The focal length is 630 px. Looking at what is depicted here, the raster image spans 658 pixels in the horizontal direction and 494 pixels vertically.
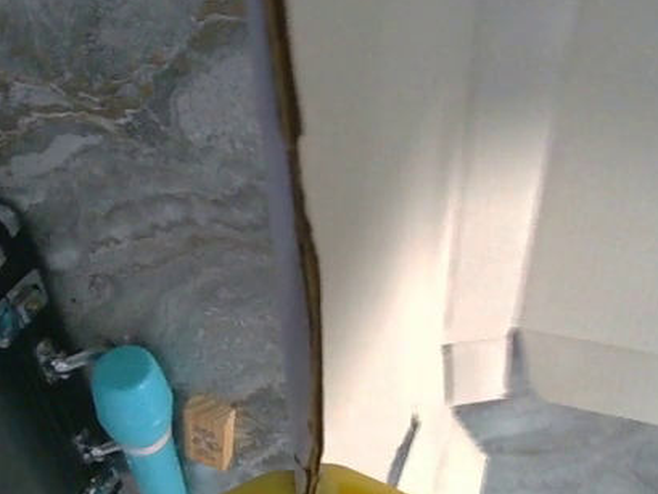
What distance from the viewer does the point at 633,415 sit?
0.272 m

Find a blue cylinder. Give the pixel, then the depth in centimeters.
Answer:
[142,432], 36.7 centimeters

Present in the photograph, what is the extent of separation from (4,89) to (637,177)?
265 millimetres

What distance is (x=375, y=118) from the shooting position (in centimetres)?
17.9

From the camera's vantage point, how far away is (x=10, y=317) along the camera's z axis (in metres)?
0.330

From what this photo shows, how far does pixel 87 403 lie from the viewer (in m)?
0.420

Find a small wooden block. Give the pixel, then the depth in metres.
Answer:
(206, 430), 0.389 metres

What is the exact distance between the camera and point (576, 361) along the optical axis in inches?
10.33

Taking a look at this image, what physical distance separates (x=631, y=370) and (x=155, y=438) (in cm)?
27.1

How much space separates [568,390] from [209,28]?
21.0 cm

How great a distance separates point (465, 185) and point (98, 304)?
240 millimetres

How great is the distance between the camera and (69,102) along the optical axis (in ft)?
0.900

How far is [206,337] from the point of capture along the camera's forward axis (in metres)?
0.351

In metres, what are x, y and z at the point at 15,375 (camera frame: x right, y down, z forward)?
(-0.178, 0.073, 0.345)

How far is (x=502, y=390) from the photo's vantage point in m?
0.294

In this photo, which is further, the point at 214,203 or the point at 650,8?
the point at 214,203

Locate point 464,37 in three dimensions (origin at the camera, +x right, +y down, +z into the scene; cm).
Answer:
(4.0, -6.3, 19.3)

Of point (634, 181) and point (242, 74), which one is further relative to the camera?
point (242, 74)
